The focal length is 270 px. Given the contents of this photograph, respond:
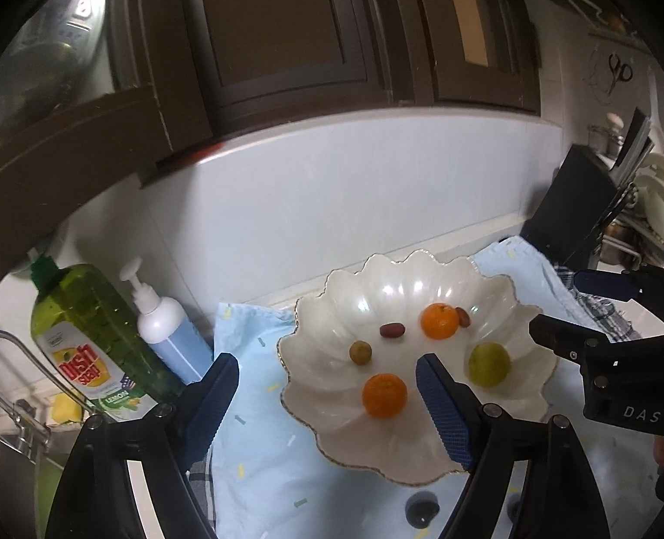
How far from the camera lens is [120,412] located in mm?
201

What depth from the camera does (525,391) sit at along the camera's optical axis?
7.29 inches

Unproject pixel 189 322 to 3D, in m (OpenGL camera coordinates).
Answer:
(-0.160, -0.058, -0.263)

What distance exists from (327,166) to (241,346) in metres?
0.243

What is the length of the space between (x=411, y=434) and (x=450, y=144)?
14.06 inches

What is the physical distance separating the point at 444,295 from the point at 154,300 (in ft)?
1.136

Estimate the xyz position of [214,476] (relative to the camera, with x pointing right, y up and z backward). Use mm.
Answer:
(-121, -211, -192)

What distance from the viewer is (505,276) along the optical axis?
275 millimetres

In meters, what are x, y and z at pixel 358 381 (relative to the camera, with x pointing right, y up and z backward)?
(0.030, -0.123, -0.273)

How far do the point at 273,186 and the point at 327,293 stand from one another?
143 mm

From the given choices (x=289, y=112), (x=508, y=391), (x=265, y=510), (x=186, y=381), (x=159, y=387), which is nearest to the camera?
(x=265, y=510)

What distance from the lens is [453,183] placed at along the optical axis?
0.350m

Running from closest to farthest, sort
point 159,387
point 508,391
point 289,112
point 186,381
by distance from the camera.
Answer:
point 508,391 < point 159,387 < point 186,381 < point 289,112

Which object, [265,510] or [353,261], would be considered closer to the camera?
[265,510]

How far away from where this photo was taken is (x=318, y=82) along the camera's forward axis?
0.349 m

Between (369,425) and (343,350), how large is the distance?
0.099 meters

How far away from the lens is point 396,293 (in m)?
0.345

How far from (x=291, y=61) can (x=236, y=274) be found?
1.107ft

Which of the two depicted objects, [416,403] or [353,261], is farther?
[353,261]

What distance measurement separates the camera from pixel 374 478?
186 millimetres

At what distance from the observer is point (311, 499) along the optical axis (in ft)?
0.572

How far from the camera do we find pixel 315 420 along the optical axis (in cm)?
20.4
